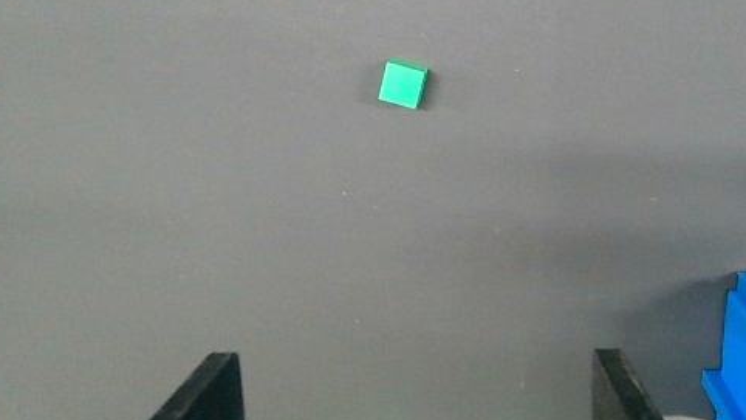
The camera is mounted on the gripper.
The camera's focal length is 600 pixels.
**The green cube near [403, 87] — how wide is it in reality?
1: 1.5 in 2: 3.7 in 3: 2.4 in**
1: 1.5 in

